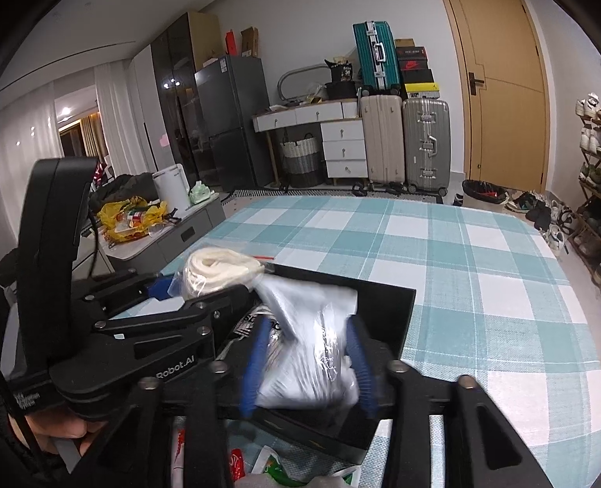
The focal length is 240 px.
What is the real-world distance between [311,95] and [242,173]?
103.7cm

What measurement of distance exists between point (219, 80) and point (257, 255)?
2.279 m

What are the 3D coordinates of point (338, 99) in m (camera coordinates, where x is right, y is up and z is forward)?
(0.292, 1.159, 1.645)

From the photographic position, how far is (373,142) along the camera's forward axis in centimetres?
165.6

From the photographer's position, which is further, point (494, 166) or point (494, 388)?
point (494, 166)

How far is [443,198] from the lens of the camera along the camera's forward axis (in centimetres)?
152.8

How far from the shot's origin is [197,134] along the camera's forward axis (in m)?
2.428

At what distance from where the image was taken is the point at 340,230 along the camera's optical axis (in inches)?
16.37

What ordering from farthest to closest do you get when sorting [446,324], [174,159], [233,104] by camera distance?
1. [174,159]
2. [233,104]
3. [446,324]

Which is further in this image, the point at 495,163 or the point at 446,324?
the point at 495,163

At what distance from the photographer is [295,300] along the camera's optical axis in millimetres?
129

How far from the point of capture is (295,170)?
6.785ft

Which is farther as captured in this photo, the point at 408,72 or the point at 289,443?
the point at 408,72

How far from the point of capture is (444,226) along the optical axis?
0.376 meters

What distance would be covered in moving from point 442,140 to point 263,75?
6.200ft

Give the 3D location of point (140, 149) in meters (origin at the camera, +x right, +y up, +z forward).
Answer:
(-2.402, 1.469, 2.821)

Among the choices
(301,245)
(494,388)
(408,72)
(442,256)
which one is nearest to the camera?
(494,388)

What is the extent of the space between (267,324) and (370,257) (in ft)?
0.841

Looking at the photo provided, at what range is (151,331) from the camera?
0.102m

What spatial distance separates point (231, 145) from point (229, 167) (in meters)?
0.264

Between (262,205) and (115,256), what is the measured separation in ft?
2.324

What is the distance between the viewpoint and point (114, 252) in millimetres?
809

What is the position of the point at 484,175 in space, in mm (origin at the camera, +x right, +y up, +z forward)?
(1694, 687, 1685)
